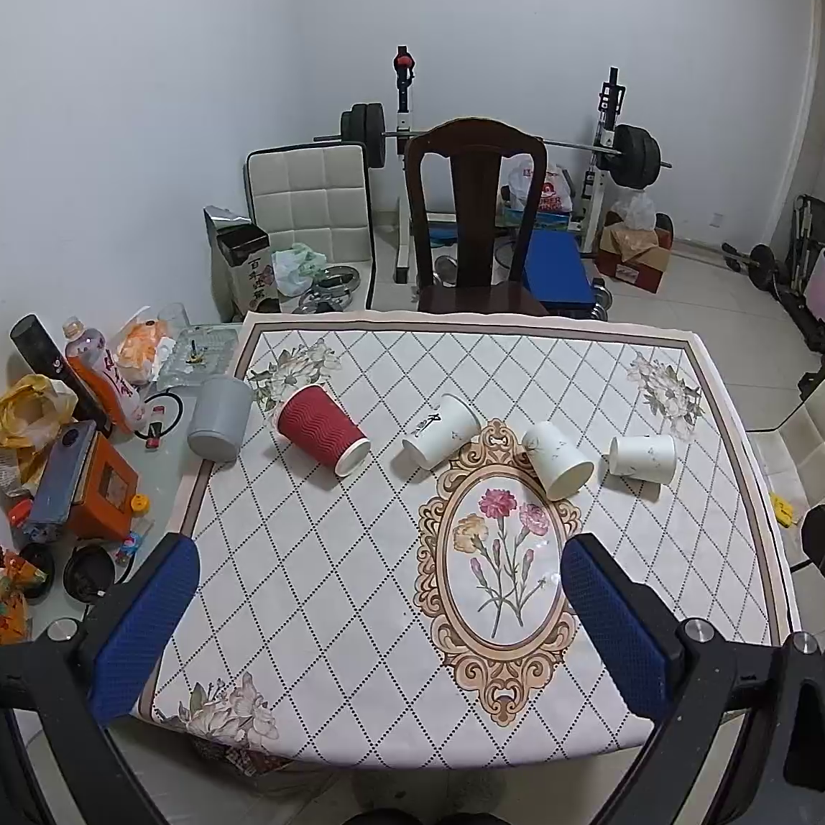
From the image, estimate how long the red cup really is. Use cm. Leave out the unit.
12.4

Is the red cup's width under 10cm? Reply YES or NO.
YES.

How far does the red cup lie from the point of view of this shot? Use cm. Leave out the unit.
55.6

